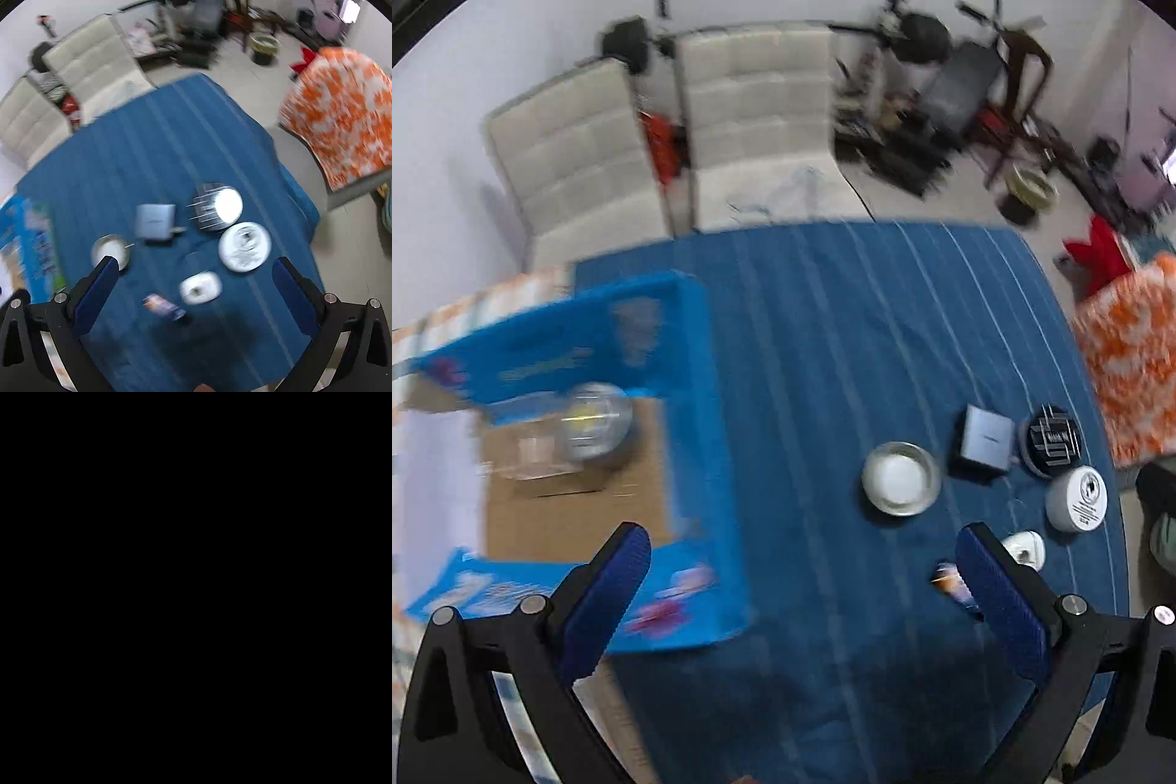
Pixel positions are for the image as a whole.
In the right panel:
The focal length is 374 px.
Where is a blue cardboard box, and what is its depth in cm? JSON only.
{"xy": [701, 391], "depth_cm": 23.3}
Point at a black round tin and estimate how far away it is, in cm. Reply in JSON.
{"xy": [1051, 436], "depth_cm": 33.0}
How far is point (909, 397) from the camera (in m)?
0.358
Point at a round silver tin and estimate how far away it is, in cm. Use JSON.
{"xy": [594, 425], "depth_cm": 27.2}
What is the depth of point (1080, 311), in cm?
64.7
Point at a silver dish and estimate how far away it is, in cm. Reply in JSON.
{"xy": [900, 478], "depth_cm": 31.7}
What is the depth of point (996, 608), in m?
0.080
